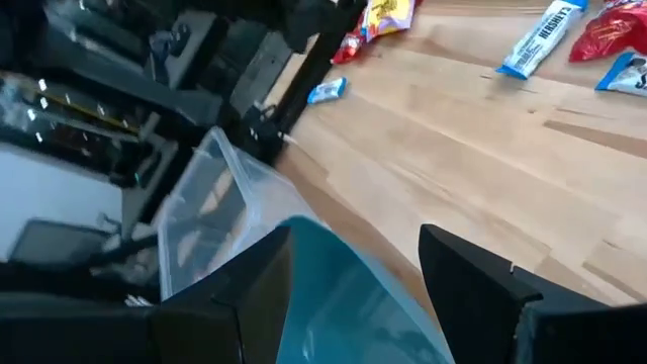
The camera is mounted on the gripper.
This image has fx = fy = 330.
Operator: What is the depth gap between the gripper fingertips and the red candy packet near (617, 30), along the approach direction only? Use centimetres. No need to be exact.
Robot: 20 centimetres
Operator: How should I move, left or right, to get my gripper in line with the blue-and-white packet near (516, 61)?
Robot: right
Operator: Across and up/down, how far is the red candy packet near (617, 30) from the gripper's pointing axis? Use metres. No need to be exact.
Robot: right: 0.23 metres / up: 0.08 metres
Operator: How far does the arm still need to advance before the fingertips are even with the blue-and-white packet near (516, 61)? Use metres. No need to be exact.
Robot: 0.25 metres
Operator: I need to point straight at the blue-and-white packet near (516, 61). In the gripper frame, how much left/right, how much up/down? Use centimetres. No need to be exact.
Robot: right: 18 centimetres / up: 5 centimetres
